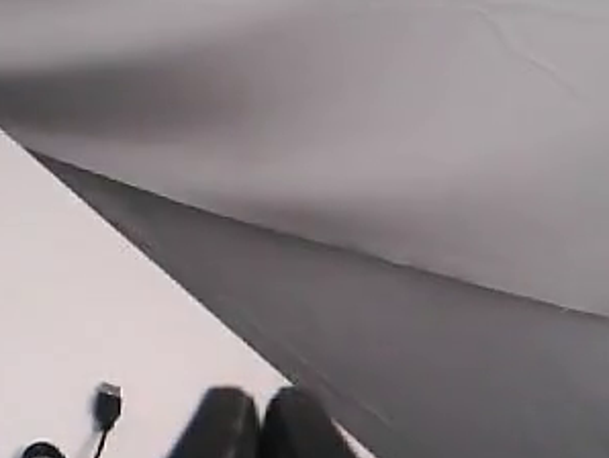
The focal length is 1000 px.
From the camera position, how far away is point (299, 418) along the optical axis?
0.348 ft

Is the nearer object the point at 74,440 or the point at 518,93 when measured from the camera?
the point at 74,440

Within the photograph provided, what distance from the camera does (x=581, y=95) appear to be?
0.76m

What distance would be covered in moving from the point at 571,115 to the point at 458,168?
10.1 cm

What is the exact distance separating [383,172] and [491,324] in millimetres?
161

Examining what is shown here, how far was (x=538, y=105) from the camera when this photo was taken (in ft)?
2.57

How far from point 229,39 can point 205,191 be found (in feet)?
0.50

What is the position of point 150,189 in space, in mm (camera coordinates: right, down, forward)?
(-155, -40, 1001)

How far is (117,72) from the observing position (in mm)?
956

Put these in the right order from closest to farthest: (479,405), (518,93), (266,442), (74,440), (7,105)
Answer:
(266,442), (74,440), (518,93), (479,405), (7,105)

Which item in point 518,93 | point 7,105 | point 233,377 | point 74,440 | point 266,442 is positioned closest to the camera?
point 266,442

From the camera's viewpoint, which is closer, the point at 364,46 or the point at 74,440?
the point at 74,440

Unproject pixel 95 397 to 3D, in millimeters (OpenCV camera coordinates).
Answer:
(-132, 106, 627)

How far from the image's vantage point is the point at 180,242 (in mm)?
1016

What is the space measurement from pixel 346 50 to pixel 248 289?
0.886 ft

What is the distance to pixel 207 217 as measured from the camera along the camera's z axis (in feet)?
3.24

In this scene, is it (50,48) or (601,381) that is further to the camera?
(50,48)

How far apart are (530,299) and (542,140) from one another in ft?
0.46

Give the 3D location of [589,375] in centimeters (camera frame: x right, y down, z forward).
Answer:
(23.5, 12.1, 85.1)

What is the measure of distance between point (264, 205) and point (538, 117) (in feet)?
0.89

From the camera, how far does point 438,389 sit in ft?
3.04

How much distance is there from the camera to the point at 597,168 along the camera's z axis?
30.60 inches

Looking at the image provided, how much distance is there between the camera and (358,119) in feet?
2.82
